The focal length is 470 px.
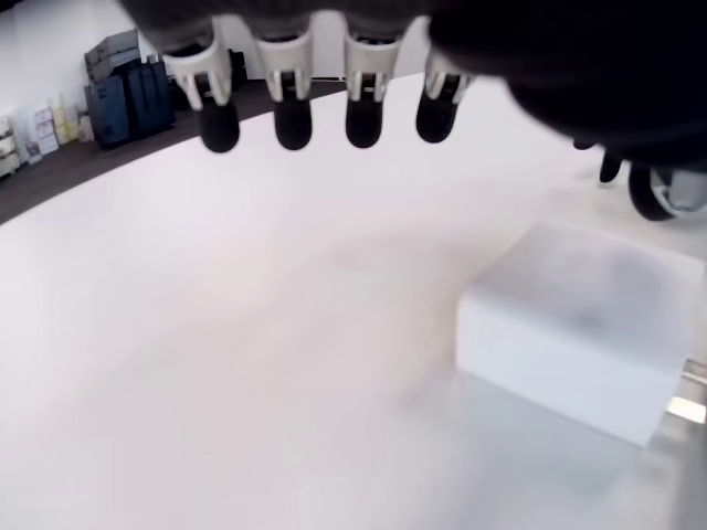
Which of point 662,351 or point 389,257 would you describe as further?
point 389,257

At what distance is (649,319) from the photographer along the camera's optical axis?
3.73 inches

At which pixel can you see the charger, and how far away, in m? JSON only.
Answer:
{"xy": [574, 332], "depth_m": 0.098}

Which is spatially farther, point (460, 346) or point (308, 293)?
point (308, 293)

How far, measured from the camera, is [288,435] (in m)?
0.117

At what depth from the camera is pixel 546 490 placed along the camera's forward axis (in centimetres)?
8.9

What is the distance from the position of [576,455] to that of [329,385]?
2.88 inches

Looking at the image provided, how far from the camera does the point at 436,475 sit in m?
0.099

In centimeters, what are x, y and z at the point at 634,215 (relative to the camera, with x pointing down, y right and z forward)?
(-2.6, 14.9, 20.5)

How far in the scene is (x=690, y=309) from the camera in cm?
9.3

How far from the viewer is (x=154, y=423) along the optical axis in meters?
0.125

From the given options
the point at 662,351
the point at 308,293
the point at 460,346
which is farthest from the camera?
the point at 308,293

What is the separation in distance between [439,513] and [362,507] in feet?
0.057

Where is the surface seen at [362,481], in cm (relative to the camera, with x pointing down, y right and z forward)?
(5.1, 0.3, 10.1)

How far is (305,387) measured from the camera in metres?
0.134

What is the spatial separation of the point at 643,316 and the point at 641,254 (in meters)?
0.032

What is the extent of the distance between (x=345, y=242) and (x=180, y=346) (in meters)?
0.091

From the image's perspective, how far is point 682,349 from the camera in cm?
8.3
